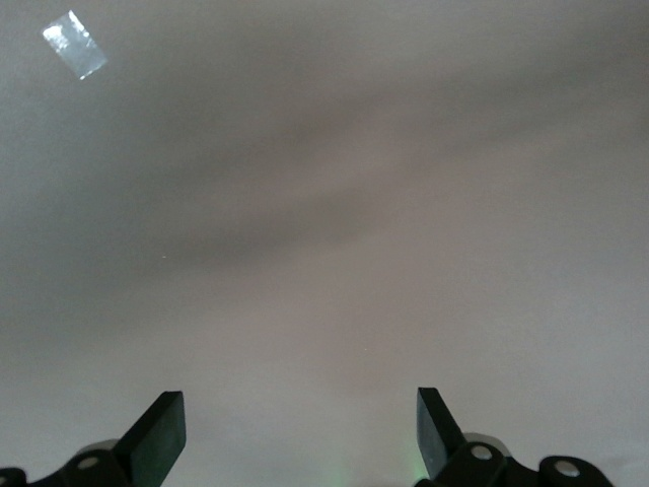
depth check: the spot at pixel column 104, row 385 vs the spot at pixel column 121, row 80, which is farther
The spot at pixel column 104, row 385 is the farther one.

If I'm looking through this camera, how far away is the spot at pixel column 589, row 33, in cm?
About 23.2 centimeters.

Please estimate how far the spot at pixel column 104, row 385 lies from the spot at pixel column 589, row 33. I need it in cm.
Around 51.4 centimeters.

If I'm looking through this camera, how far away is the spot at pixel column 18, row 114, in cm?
It's roughly 25.4 centimeters from the lens.

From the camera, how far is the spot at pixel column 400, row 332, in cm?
Depth: 37.5 centimeters.

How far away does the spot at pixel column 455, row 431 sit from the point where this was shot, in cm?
The depth is 11.6 centimeters.

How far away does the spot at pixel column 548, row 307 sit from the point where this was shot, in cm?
Approximately 36.0 centimeters.

